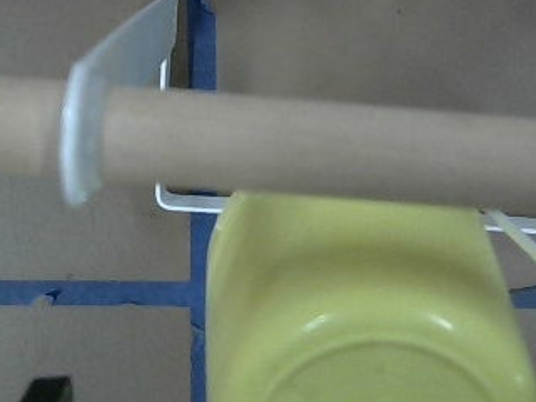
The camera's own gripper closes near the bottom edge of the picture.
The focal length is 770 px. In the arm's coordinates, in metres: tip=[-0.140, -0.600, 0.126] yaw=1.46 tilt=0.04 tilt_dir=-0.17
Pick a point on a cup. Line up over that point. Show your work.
Cup: pixel (378, 376)
Spot straight below the gripper: (305, 395)
Offset right in the picture ≈ 0.010 m
Offset up in the picture ≈ 0.020 m
Picture right, in the arm's axes = (cos(yaw), sin(yaw)) = (cos(1.46), sin(1.46)) = (0.111, 0.994)
Picture up, in the arm's axes = (-sin(yaw), cos(yaw)) = (-0.994, 0.111)
Move = offset right · picture right + offset up · picture up = 0.010 · (0.111, 0.994) + 0.020 · (-0.994, 0.111) = (-0.019, 0.012) m
Goal = tip + move = (-0.140, -0.600) + (-0.019, 0.012) = (-0.159, -0.588) m
Distance to move = √((-0.019)² + 0.012²) = 0.022 m
Lined up before moving (within 0.02 m)? 0.022 ≥ 0.02, so no
